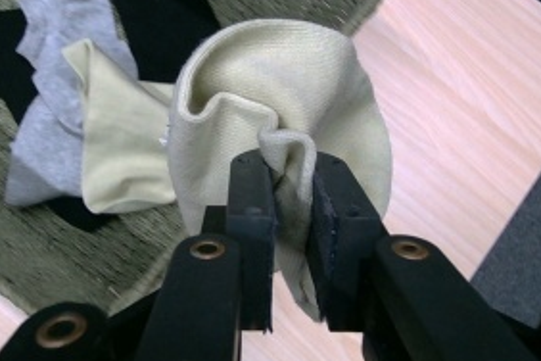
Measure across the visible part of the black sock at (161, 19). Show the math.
Real span: about 7.1 cm
Edge pixels: (127, 32), (207, 2)
Span in the image = sqrt((207 - 127)^2 + (32 - 2)^2) = 85 px
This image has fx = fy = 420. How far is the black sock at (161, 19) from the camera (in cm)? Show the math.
Distance = focal length * real span / span in the image = 420 * 7.1 / 85 = 35.1 cm
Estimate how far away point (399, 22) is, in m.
0.366
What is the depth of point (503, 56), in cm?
36.8
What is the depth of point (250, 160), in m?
0.106
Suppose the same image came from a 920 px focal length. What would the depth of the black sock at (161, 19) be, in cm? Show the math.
Distance = focal length * real span / span in the image = 920 * 7.1 / 85 = 76.8 cm
